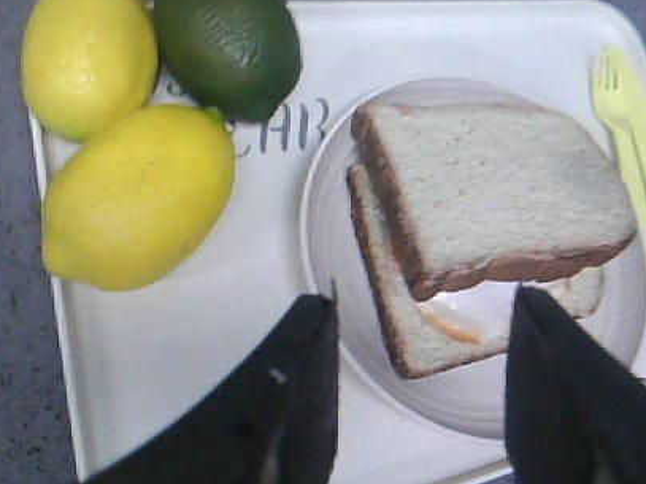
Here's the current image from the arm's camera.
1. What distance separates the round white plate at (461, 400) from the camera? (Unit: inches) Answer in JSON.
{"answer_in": 14.9}
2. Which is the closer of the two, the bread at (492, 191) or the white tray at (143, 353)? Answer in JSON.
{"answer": "white tray"}
